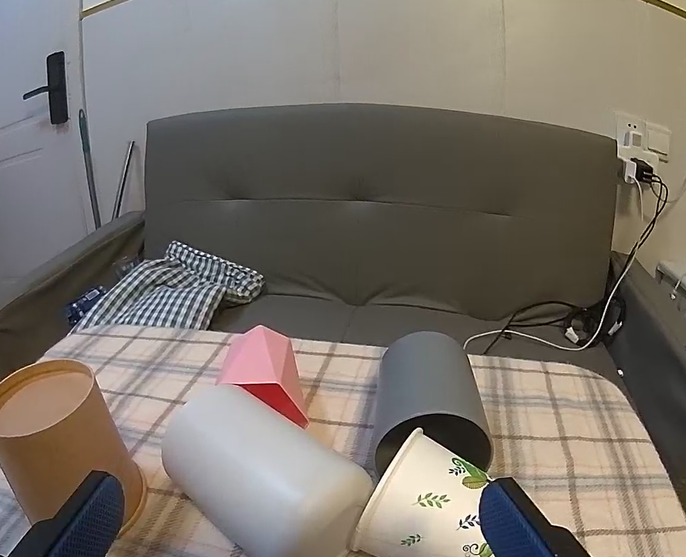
When you look at this photo, can you tell me which of the two, the leaf-printed paper cup near x=433, y=529 or the pink cup near x=264, y=373, is positioned farther away from the camera that took it? Answer in JSON. Answer: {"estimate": "pink cup"}
How far into the scene is the white cup near x=261, y=484, counting from the camera, in inches? Answer in JSON. Answer: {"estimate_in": 6.8}
does the camera sit more than 20 inches from the point at x=555, y=440
Answer in JSON. Answer: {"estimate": false}
Order the point at x=153, y=416 and the point at x=448, y=444 by distance to the camera: which is closest? Answer in JSON. Answer: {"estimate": "point at x=448, y=444"}
From this vantage point, how far off is the grey cup near x=427, y=400, in inches? Answer in JSON. Answer: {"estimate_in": 8.8}
From the camera, how far is the point at x=443, y=506, in inches? Answer in JSON. Answer: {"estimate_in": 6.5}
How far is the point at x=544, y=41 from me, looking through this camera, in inches? Answer in JSON. Answer: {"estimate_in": 32.6}
